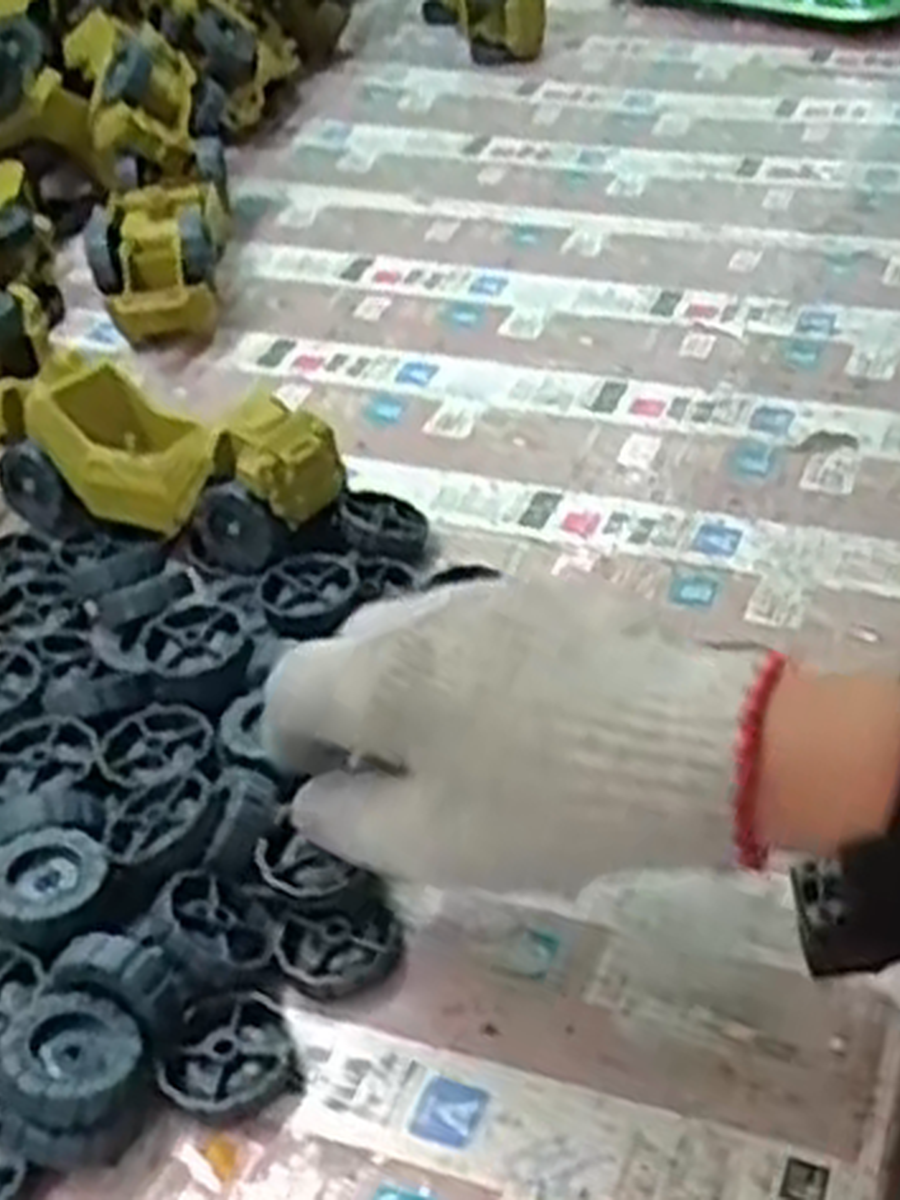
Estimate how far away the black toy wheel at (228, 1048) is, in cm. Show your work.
Endpoints: (155, 1065), (301, 1064)
Actual span: about 4.4 cm
Apparent span = sqrt((301 - 155)^2 + (1065 - 1064)^2) = 146 px
Focal length: about 1440 px
Distance from the camera = focal length * actual span / apparent span = 1440 * 4.4 / 146 = 43.4 cm
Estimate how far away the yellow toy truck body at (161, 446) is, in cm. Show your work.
Endpoints: (0, 414), (341, 491)
Actual span: about 16.0 cm
Apparent span = sqrt((341 - 0)^2 + (491 - 414)^2) = 350 px
Distance from the camera = focal length * actual span / apparent span = 1440 * 16.0 / 350 = 65.8 cm
